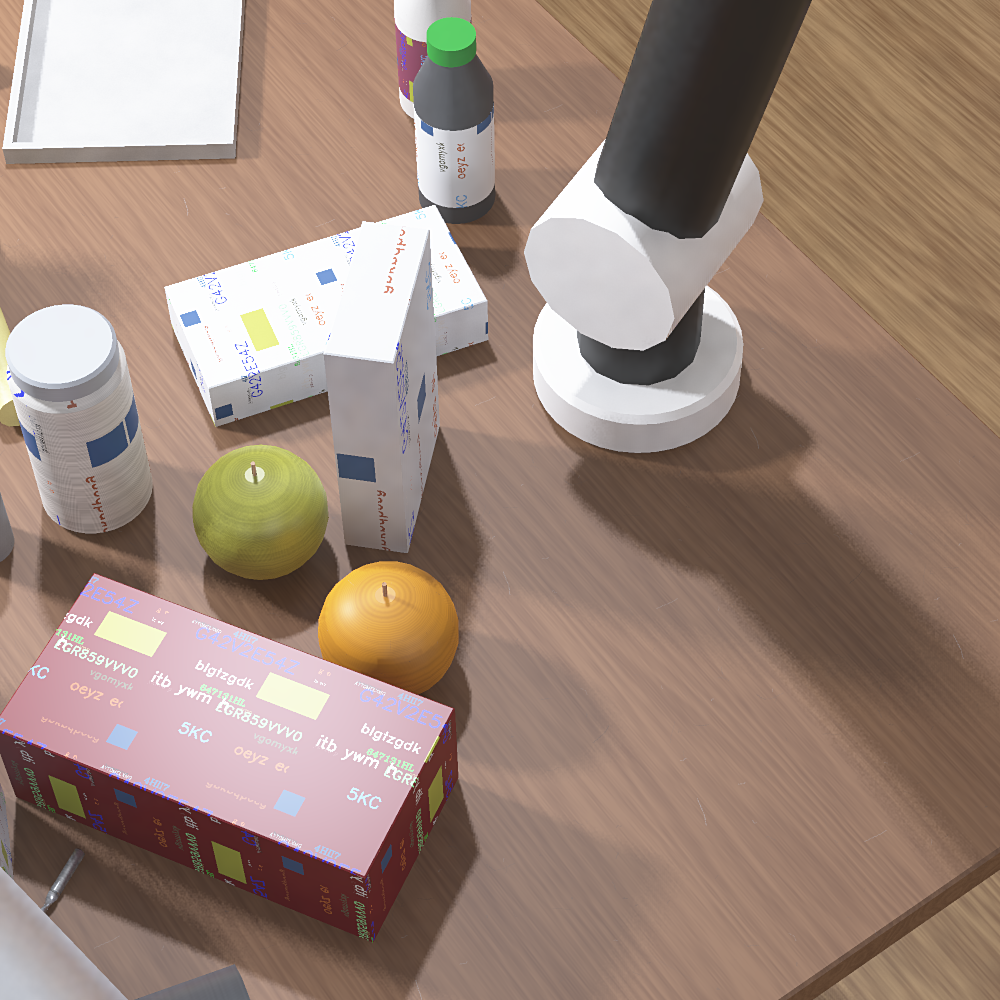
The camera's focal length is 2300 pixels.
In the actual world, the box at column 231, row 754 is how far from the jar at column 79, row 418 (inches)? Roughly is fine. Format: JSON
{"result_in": 8}
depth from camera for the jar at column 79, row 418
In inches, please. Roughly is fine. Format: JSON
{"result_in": 49}
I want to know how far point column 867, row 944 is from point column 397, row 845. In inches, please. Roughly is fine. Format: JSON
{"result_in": 10}
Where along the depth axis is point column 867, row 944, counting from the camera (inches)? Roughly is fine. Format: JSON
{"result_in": 47}
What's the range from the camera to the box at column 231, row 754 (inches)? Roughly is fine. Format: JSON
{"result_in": 46}
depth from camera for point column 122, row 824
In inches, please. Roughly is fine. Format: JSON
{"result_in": 47}
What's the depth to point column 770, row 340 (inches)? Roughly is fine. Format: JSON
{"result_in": 56}
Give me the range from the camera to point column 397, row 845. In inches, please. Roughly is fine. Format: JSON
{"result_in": 46}
